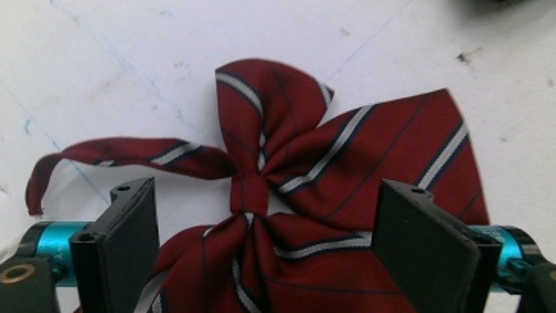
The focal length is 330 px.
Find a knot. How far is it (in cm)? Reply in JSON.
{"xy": [250, 188], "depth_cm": 13.3}
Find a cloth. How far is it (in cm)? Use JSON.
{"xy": [279, 295], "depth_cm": 12.1}
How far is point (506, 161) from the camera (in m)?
0.14
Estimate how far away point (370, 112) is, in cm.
14.6
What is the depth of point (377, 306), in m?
0.13
